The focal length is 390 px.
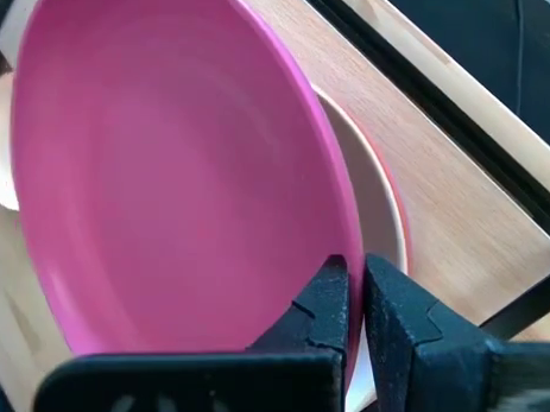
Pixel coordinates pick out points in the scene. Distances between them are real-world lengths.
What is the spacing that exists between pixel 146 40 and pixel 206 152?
4.8cm

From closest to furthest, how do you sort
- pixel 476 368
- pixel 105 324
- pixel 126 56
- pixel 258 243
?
pixel 476 368
pixel 258 243
pixel 126 56
pixel 105 324

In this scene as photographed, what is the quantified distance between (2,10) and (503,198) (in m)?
0.68

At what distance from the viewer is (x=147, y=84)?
0.17 m

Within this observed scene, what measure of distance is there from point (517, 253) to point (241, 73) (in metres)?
0.15

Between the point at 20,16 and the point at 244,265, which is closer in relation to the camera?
the point at 244,265

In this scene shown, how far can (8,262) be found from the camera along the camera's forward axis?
623 mm

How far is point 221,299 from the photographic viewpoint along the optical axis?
16.2cm

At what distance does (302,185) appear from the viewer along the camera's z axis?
0.12m

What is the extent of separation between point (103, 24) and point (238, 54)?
0.07 m

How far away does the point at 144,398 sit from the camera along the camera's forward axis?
0.04 metres

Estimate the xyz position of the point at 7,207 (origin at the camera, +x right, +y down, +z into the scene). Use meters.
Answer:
(-0.373, 0.002, 0.582)

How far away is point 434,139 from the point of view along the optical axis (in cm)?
18.4

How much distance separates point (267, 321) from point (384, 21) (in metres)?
0.29

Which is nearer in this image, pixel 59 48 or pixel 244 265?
pixel 244 265

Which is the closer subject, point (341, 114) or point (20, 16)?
point (341, 114)

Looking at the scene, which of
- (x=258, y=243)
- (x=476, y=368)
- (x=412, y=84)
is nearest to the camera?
(x=476, y=368)

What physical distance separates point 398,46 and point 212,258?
26.2 cm

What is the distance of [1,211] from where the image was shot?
0.62 m

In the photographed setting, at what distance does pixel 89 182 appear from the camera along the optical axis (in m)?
0.21

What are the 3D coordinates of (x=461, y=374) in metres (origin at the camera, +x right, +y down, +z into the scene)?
(0.022, 0.020, 0.044)

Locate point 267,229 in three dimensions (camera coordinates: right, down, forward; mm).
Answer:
(-2, 8, 139)

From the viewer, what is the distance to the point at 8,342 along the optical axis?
63.6 cm
